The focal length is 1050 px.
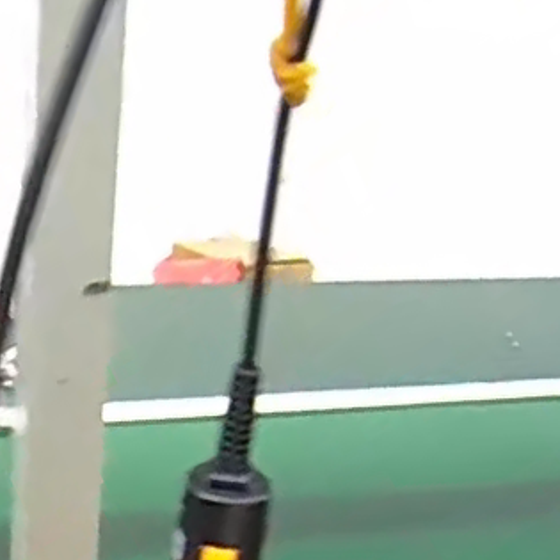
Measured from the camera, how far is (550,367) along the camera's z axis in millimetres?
1657

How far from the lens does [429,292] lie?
5.687 feet

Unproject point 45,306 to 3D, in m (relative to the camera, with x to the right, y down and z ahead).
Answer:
(-0.114, 0.013, 0.507)

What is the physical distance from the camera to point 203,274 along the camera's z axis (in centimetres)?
247.9

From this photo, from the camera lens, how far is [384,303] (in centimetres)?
180.0

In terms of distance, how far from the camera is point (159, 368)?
6.493ft

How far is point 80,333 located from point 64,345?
1.2 centimetres

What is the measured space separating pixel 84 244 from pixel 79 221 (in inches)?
0.43

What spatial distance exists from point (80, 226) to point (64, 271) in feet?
0.073

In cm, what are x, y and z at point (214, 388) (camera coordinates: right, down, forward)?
(-12.8, 21.1, 203.1)

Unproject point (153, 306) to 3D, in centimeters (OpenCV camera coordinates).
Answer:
(-23.7, 5.0, 196.8)

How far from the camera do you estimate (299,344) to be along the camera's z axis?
76.51 inches

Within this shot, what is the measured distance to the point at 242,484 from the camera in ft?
1.154

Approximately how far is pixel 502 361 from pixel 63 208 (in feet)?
4.211

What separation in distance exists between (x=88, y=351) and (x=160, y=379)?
1500mm

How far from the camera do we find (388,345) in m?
1.838

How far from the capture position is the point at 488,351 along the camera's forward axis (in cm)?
172.2
